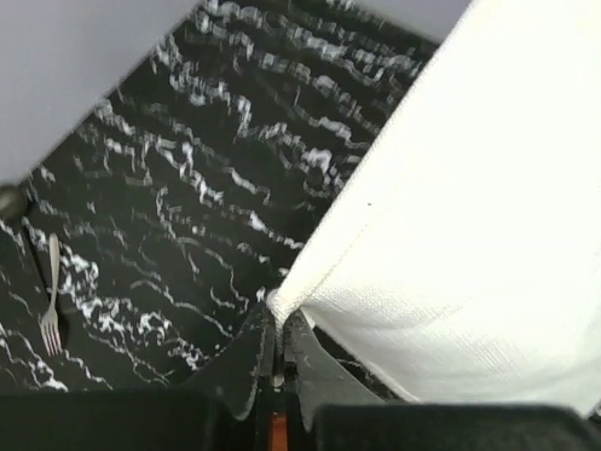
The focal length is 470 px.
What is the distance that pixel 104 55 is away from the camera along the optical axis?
0.715 m

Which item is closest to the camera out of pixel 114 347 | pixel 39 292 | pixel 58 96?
pixel 114 347

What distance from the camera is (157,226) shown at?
64.3 centimetres

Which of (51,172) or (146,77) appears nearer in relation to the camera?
(51,172)

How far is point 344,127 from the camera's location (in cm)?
67.4

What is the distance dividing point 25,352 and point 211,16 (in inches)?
23.12

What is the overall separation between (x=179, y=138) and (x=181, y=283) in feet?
0.741

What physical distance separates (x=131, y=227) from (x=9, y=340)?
0.708 ft

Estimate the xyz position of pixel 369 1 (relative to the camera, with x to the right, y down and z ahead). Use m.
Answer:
(0.108, -0.352, 0.764)

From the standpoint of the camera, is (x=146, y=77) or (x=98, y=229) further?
(x=146, y=77)

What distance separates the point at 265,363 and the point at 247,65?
70.7cm

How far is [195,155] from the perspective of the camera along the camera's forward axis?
0.684m

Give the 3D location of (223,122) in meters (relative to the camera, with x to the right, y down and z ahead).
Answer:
(-0.114, -0.151, 0.702)

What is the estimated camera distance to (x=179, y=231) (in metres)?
0.636

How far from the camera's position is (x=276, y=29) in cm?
76.5

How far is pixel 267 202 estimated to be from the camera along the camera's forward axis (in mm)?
639

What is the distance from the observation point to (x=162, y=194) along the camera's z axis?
66.4cm

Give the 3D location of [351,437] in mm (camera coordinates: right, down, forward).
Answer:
(4, 15, 32)

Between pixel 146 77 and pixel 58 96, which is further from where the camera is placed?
pixel 146 77

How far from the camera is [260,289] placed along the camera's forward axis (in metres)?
0.590

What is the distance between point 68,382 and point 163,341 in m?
0.130

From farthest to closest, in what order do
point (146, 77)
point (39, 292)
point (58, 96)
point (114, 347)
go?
point (146, 77) → point (58, 96) → point (39, 292) → point (114, 347)

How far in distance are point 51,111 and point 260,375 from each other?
2.387 feet
